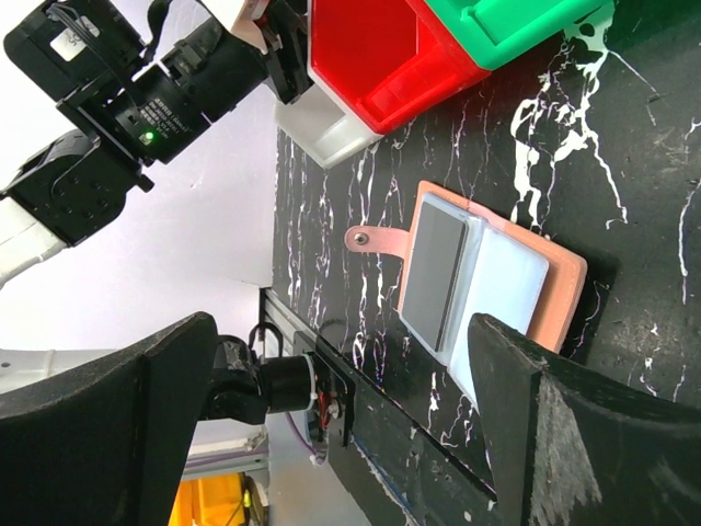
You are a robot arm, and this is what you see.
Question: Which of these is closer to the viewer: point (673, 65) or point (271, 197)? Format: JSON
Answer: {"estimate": "point (673, 65)"}

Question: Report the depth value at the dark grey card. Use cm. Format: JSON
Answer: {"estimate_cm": 29}

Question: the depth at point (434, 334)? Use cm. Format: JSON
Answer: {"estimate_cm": 30}

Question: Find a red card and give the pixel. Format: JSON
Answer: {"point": null}

